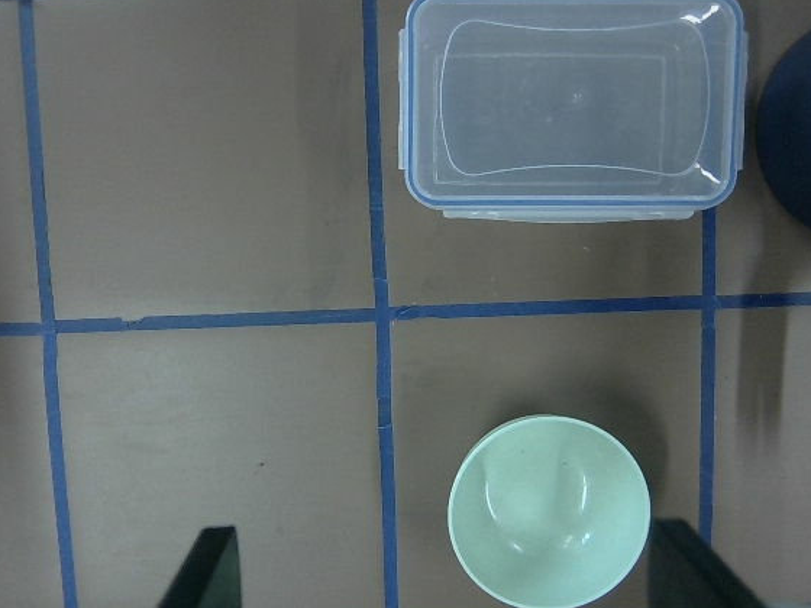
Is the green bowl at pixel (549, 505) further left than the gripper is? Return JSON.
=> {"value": false}
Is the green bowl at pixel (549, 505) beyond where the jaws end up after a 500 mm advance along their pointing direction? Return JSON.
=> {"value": false}
